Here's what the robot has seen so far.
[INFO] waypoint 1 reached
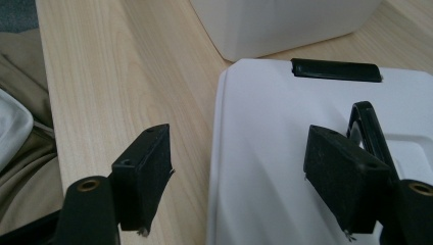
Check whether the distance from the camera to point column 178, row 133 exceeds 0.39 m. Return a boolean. False
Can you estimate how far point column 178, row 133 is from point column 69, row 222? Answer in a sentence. It comes to 0.119 m.
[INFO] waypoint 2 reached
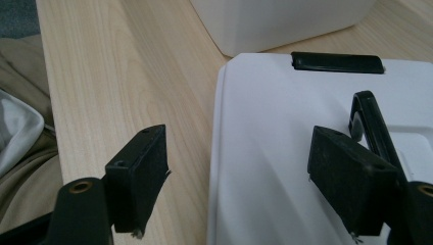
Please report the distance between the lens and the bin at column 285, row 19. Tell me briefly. Somewhere near 0.176 m.
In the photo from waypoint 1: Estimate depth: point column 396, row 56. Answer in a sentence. It's about 0.224 m away.
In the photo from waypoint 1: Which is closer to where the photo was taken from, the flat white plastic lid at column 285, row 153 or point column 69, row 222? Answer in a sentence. I'd say point column 69, row 222.
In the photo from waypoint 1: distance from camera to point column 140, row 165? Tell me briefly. Roughly 0.068 m.
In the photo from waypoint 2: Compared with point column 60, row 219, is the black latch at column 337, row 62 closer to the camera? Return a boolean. False
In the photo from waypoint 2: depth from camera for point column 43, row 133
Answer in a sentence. Its depth is about 0.267 m.
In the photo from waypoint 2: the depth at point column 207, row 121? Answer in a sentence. The depth is 0.173 m.
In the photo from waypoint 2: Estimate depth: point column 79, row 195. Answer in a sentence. The camera is 0.061 m from point column 79, row 195.
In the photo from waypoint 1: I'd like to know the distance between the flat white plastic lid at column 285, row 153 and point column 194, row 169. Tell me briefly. Best guess: 0.063 m.
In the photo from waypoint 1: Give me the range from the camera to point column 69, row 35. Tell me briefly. 0.211 m from the camera.
